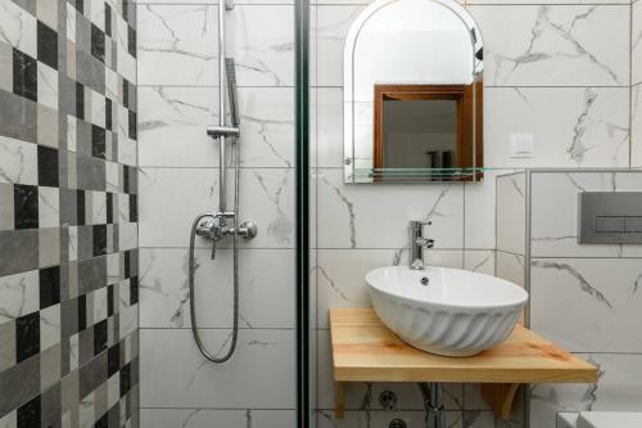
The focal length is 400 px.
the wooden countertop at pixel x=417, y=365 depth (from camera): 46.2 inches
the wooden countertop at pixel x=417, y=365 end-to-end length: 31.4 inches
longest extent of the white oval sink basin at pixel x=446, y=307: 17.5 inches
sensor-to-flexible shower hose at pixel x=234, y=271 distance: 48.3 inches
